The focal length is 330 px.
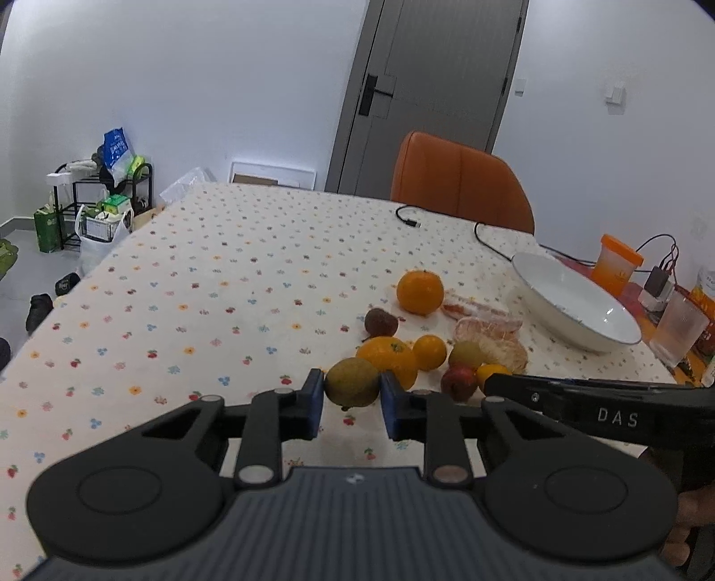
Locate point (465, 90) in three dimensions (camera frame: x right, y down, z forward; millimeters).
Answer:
(610, -1148, 1507)

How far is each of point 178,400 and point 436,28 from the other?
1.95 m

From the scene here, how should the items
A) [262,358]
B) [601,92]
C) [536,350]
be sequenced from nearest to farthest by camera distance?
1. [262,358]
2. [536,350]
3. [601,92]

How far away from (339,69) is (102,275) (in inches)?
65.02

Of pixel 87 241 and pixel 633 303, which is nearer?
pixel 633 303

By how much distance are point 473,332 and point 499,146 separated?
178.4 cm

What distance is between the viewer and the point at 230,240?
345 mm

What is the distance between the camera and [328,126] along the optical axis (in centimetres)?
157.3

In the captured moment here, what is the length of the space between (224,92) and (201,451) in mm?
1827

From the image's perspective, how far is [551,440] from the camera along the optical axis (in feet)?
0.21

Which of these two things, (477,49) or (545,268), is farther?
(477,49)

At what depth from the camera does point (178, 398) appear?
164 millimetres

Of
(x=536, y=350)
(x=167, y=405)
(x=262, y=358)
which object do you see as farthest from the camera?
(x=536, y=350)

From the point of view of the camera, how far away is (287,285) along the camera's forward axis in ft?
0.96

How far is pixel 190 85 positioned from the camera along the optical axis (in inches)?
52.06

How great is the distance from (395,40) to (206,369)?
71.34 inches

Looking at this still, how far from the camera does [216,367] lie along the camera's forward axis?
192 millimetres

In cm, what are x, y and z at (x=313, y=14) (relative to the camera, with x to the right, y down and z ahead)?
(-20.8, -143.8, 121.9)

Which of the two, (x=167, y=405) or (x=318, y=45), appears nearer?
(x=167, y=405)

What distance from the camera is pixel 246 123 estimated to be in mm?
1498

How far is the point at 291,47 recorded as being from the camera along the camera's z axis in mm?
1307

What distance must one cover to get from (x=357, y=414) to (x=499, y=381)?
0.276 feet

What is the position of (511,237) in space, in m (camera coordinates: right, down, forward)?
(0.325, -0.125, 0.629)
